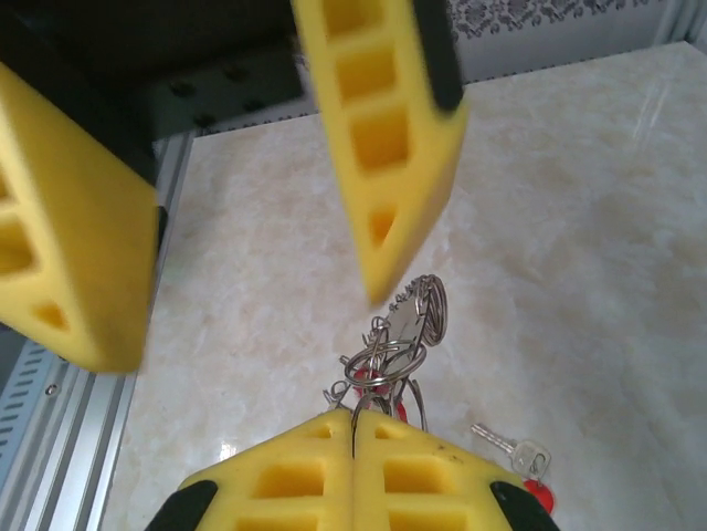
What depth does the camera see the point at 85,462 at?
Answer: 13.4 inches
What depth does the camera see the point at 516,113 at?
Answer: 21.6 inches
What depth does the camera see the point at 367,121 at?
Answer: 3.0 inches
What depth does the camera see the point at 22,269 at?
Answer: 3.2 inches
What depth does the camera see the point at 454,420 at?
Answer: 12.5 inches
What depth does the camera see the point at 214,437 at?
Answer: 13.3 inches
